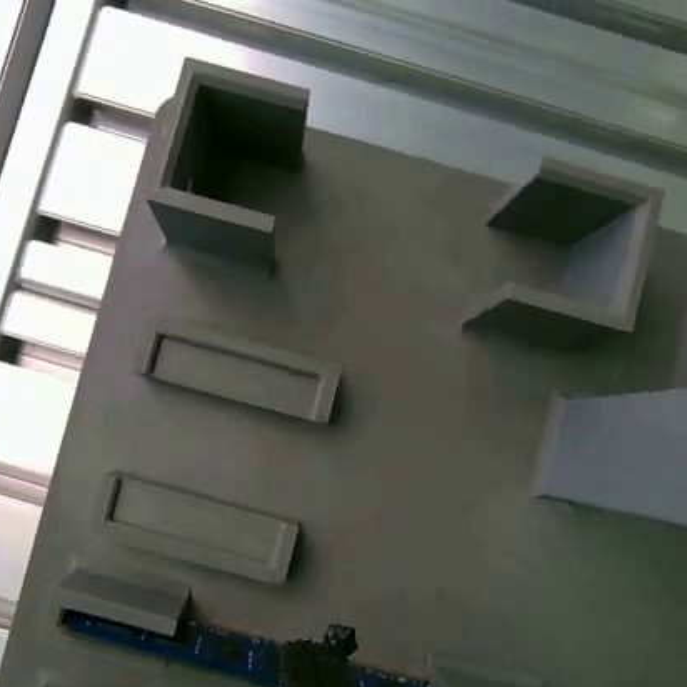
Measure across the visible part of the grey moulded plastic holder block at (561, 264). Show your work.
True size ≈ 4.9 cm
Endpoints: (542, 343), (586, 169)
Size in the image = √((586 − 542)² + (343 − 169)²) = 179 px
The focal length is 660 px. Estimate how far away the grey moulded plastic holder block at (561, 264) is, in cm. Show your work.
Depth = focal length × true size ÷ size in the image = 660 × 4.9 ÷ 179 = 18.1 cm
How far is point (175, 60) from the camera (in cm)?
21.0
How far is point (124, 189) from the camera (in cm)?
20.8
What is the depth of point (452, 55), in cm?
21.1
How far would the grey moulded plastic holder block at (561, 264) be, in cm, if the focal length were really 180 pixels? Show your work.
Depth = focal length × true size ÷ size in the image = 180 × 4.9 ÷ 179 = 4.9 cm
